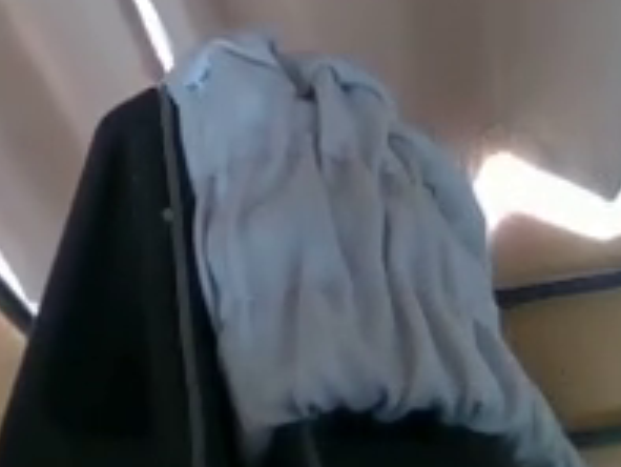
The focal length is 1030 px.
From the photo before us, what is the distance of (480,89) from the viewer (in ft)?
3.518

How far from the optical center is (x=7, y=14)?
89.3 cm

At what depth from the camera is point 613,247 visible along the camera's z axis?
1.226 meters

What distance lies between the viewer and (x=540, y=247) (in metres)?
1.239

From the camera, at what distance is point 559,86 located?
107.4 cm

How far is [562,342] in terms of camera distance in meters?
1.190

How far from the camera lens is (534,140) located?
116.5 centimetres

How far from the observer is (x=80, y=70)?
94.9 centimetres
